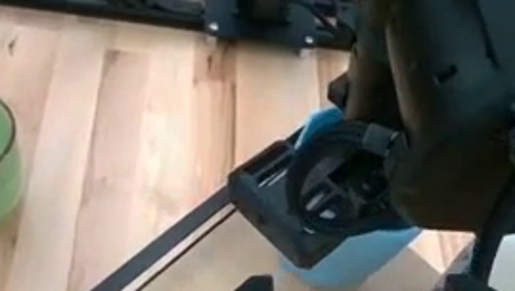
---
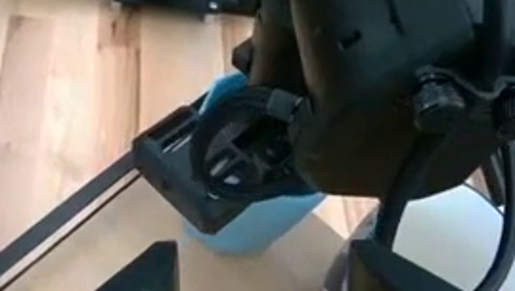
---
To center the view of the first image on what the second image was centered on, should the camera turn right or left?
right

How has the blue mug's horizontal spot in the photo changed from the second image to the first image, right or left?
right

